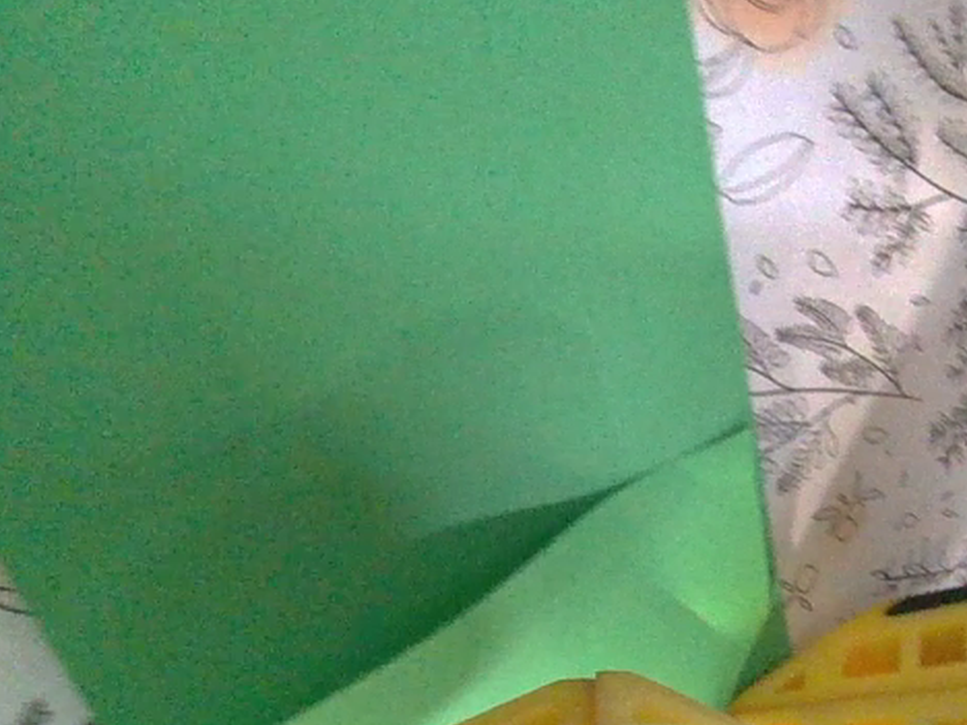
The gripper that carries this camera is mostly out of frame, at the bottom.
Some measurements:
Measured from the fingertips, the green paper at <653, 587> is 3.7 centimetres away.
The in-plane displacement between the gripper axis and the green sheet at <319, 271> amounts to 3.3 centimetres to the left and 4.7 centimetres up.
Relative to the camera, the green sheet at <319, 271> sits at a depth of 9.4 centimetres.
